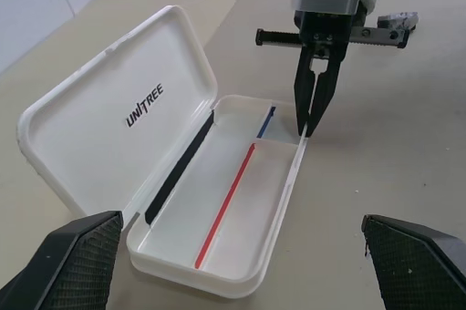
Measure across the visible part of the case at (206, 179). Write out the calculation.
True size ≈ 15.9 cm
Edge pixels: (80, 68), (276, 240)
Size in pixels = √((276 − 80)² + (240 − 68)²) = 261 px
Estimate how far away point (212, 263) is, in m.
0.24
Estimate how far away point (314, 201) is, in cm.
24.8
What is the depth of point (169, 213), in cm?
27.6
